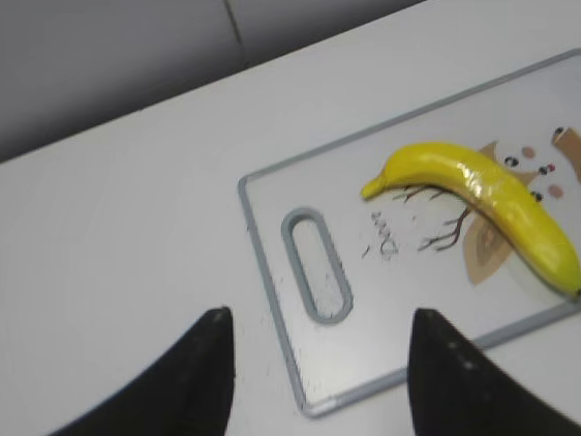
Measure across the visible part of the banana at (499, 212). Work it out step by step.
True span: about 15.9 cm
Endpoints: (388, 159), (572, 247)
Span in pixels = sqrt((572 - 388)^2 + (247 - 159)^2) = 204 px
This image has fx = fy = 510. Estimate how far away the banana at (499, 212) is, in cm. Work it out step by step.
Distance = focal length * true span / span in pixels = 510 * 15.9 / 204 = 39.8 cm
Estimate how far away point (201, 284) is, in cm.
46.3
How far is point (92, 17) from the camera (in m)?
0.523
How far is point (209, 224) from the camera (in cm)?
49.3
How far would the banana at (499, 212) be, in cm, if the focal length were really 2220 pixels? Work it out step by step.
Distance = focal length * true span / span in pixels = 2220 * 15.9 / 204 = 173.0 cm
